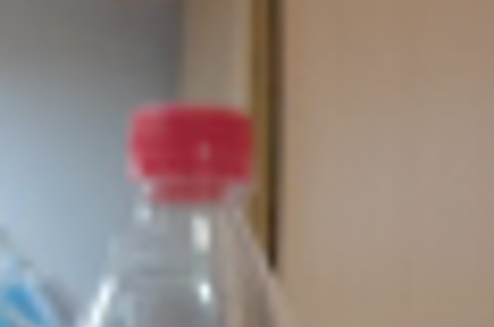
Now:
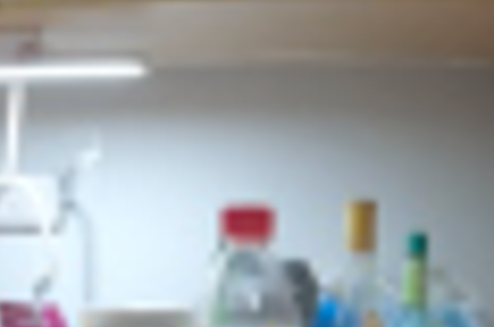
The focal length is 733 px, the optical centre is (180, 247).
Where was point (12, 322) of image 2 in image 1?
out of view
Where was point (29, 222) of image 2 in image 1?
out of view
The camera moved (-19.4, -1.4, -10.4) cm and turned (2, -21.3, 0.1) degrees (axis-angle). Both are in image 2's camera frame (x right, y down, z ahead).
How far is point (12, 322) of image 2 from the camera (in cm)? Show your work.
Same point in image 1: out of view, so can't triangulate
Depth by eye ≈ 87.3 cm
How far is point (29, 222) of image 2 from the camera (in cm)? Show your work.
Same point in image 1: out of view, so can't triangulate
Depth by eye ≈ 106.0 cm
